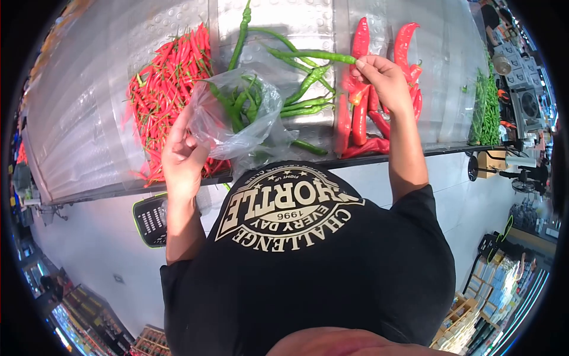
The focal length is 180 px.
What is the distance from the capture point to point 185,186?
0.249 metres

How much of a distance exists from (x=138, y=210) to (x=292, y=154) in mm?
1249

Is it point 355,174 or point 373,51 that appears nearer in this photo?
point 373,51

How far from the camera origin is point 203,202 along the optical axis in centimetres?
138.5

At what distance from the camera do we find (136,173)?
0.498 m

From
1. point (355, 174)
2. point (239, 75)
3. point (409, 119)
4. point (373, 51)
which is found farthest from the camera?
point (355, 174)

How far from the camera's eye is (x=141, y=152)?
0.445 meters

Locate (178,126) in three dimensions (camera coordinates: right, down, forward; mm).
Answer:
(-170, -78, 244)

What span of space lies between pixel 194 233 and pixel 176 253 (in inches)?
2.45

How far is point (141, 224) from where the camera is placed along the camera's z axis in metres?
1.028

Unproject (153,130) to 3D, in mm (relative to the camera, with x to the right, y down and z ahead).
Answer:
(-382, -132, 411)

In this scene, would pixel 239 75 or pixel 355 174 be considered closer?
pixel 239 75

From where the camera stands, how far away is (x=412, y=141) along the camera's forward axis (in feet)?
0.940

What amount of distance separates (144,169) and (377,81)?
72.2cm

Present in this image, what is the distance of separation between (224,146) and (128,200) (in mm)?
1781

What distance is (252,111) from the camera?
391mm

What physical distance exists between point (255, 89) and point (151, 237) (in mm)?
1355

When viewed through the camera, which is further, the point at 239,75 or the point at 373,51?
the point at 373,51

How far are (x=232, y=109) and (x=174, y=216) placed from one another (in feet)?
0.857

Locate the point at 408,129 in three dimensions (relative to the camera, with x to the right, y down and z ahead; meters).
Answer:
(0.228, -0.087, 0.279)

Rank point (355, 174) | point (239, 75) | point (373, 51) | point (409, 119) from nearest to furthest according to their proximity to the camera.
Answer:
1. point (409, 119)
2. point (239, 75)
3. point (373, 51)
4. point (355, 174)

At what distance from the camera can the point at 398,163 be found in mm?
329

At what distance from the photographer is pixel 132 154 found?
45.4 cm
